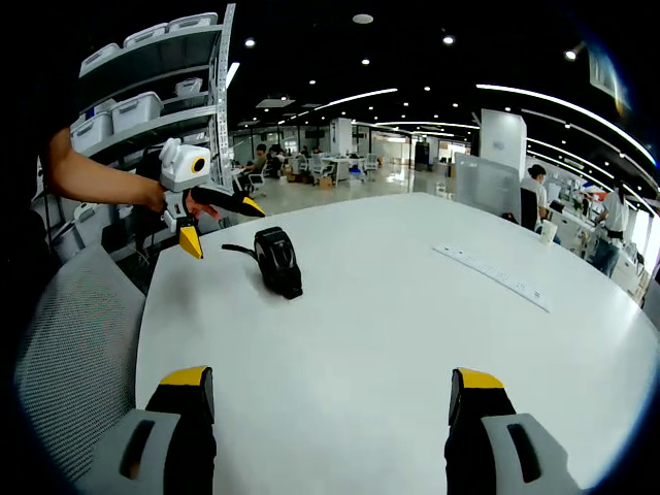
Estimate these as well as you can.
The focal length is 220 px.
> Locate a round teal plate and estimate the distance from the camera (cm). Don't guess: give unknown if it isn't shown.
unknown
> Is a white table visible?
yep
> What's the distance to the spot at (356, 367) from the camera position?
approximately 20.6 centimeters
